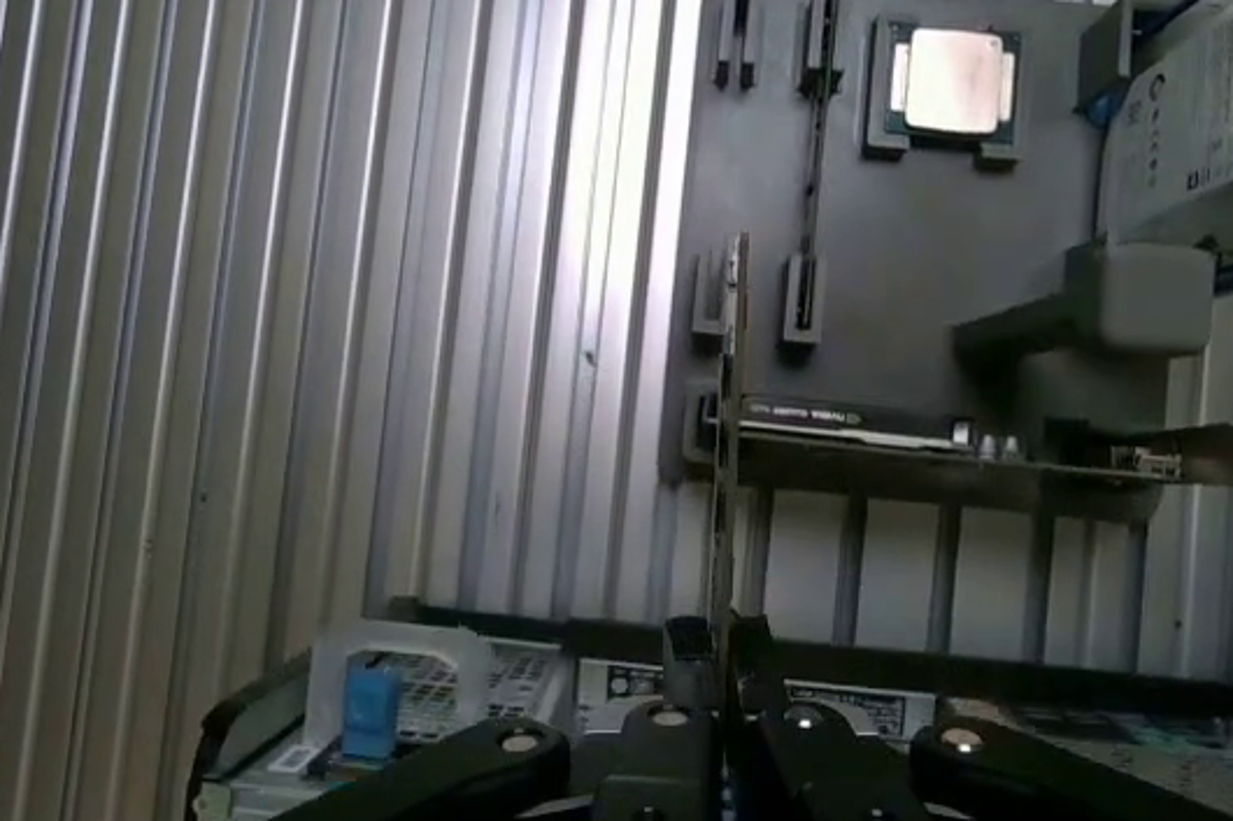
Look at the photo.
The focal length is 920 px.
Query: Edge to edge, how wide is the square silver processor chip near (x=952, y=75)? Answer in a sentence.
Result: For the square silver processor chip near (x=952, y=75), the width is 4.8 cm.
